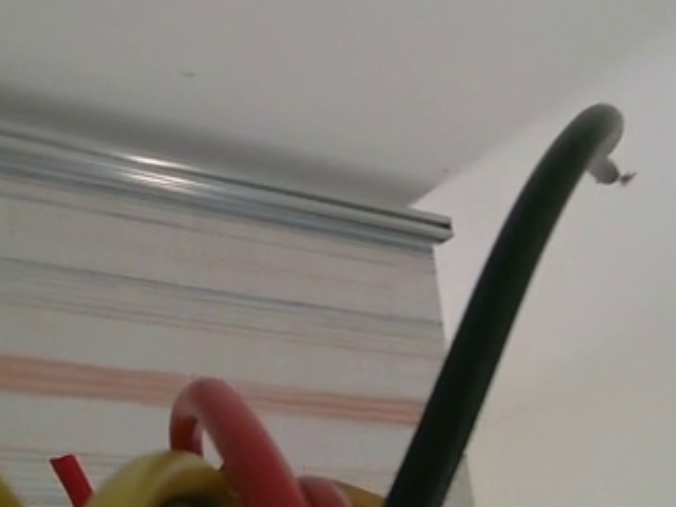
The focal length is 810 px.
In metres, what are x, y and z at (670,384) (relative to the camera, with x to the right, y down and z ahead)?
(0.547, 0.216, 1.423)

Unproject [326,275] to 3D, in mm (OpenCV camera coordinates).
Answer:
(-16, 27, 1018)

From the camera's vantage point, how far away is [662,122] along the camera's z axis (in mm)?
1067

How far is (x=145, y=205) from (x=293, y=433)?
30.9 cm

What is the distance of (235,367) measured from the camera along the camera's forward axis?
899mm

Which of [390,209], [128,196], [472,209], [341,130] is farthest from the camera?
[472,209]

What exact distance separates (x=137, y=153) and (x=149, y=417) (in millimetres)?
303

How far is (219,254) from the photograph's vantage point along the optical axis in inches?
37.12

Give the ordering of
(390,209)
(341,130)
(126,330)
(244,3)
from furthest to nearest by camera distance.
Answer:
(390,209) → (341,130) → (126,330) → (244,3)

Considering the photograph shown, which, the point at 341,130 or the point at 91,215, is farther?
the point at 341,130

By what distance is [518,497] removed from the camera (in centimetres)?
177.9

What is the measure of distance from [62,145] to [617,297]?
0.948 meters

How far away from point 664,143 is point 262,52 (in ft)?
1.895

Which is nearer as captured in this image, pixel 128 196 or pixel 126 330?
pixel 126 330

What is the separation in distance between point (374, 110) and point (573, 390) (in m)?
0.863

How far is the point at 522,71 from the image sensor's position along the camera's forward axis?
937mm

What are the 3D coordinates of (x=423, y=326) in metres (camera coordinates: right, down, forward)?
(0.107, 0.094, 1.071)

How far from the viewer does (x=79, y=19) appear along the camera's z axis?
0.769m

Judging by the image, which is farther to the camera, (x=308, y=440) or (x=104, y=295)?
(x=308, y=440)

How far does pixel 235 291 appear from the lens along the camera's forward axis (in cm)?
93.6

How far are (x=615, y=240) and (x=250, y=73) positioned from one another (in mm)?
723

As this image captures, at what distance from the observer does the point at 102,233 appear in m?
0.869

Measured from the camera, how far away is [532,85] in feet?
3.166
